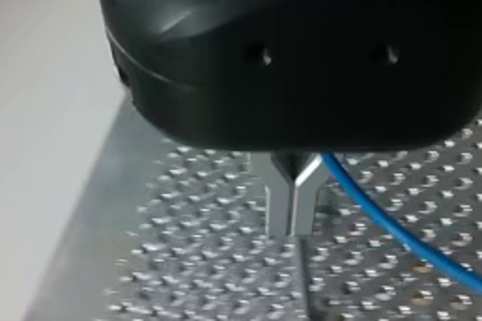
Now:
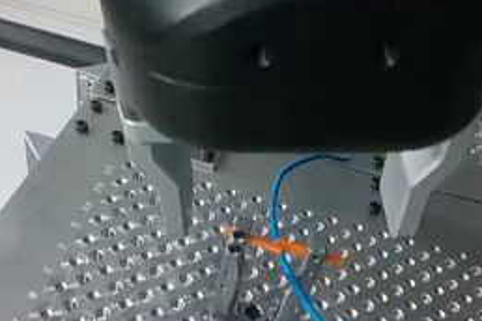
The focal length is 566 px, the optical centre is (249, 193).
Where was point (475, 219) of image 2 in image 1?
out of view
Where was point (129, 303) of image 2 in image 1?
[225, 201]
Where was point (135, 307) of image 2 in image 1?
[230, 203]
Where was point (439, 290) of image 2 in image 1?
out of view
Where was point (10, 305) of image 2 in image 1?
[125, 221]
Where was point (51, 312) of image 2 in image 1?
[160, 221]
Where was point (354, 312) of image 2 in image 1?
[448, 168]
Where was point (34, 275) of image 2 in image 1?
[140, 192]
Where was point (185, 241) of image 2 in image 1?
hidden
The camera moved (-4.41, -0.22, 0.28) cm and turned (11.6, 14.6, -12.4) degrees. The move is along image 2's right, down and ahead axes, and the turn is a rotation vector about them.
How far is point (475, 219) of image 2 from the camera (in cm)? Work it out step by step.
Match in image 1: out of view, so can't triangulate
Depth by eye ≈ 46.2 cm
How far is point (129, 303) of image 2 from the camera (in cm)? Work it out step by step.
Match in image 1: (225, 201)
Lens distortion: small
Without the rotation = (225, 201) rotated by (-11.6, -14.6, 12.4) degrees = (60, 298)
Disparity in x = 60 − 129 = -69 px
Pixels from centre = 60 − 249 = -189 px
Depth = (focal length × move right − pixels from centre × move ahead) / disparity = (566 × (-4.41) − (-189) × 0.28) / (-69) = (-2496.06 − (-52.92)) / (-69) = -2443.14 / (-69) = 35.4 cm
